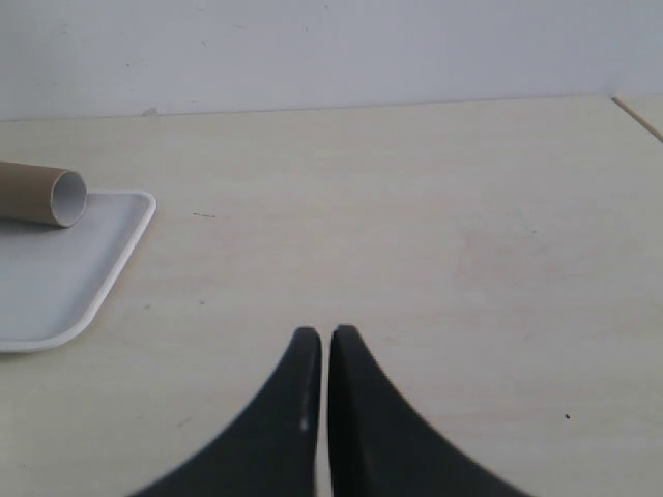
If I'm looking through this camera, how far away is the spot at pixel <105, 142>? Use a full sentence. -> From the lens, the spot at pixel <105, 142> is about 0.624 meters away.
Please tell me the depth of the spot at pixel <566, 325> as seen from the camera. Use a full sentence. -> From where the picture was taken, the spot at pixel <566, 325> is about 0.351 meters away.
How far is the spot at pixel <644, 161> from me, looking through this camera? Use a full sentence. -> The spot at pixel <644, 161> appears at a camera distance of 0.533 meters.
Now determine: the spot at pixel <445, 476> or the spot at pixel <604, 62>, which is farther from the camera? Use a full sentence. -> Comparing how far the spot at pixel <445, 476> and the spot at pixel <604, 62> are from the camera, the farther is the spot at pixel <604, 62>.
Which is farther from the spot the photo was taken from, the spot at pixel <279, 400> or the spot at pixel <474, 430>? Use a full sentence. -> Seen from the camera, of the spot at pixel <279, 400> and the spot at pixel <474, 430> the further one is the spot at pixel <474, 430>.
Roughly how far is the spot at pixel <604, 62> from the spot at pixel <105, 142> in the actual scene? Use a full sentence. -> The distance from the spot at pixel <604, 62> to the spot at pixel <105, 142> is 0.632 meters.
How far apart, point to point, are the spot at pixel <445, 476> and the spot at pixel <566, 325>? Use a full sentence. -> Measured point to point, the spot at pixel <445, 476> and the spot at pixel <566, 325> are 0.325 meters apart.
